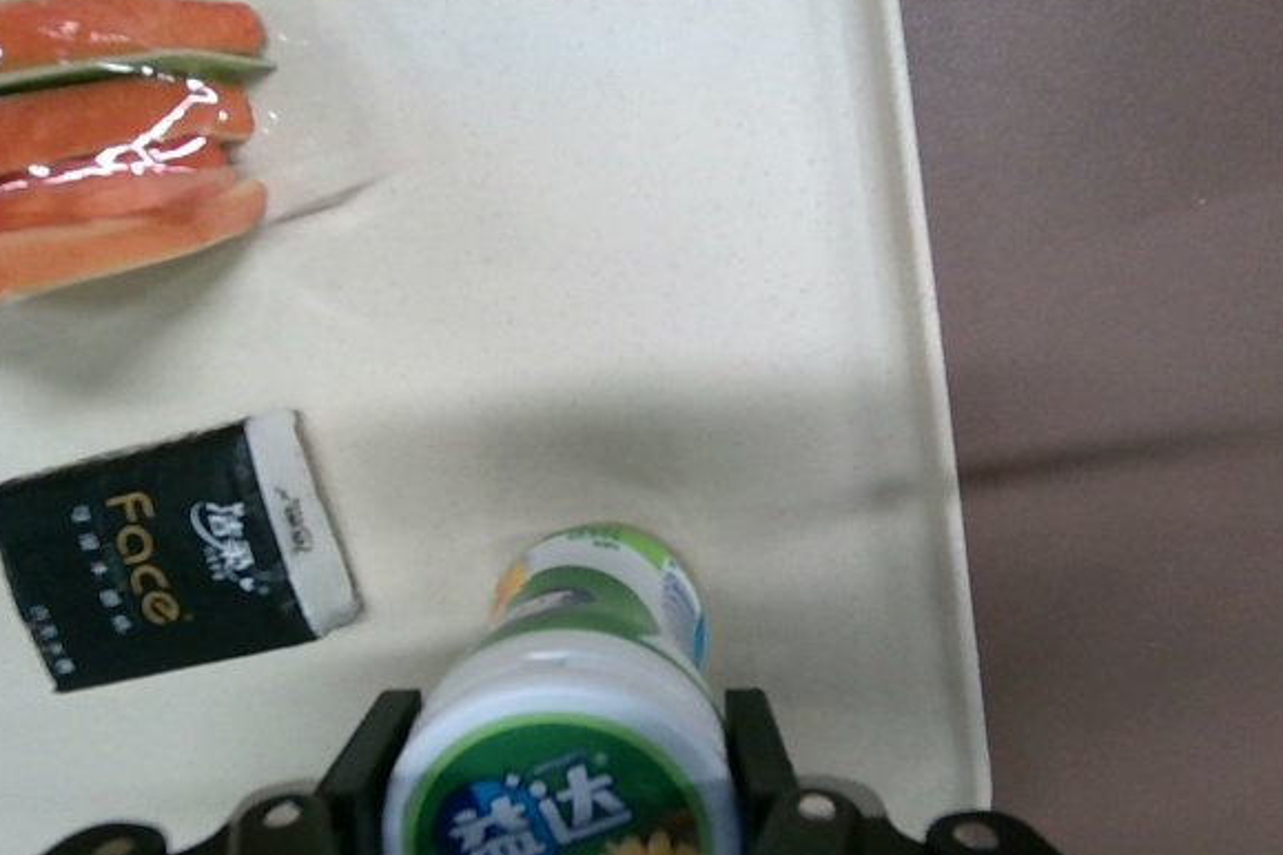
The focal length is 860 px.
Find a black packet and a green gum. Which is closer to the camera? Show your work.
Black packet: pixel (169, 548), depth ~ 19.3 cm
Green gum: pixel (561, 805), depth ~ 12.6 cm
Comparison: 12.6 < 19.3
Closer: green gum
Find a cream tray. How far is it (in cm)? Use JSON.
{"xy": [645, 295], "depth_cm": 19.8}
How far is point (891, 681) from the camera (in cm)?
20.7
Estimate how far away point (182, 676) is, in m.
0.232
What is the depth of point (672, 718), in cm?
12.6
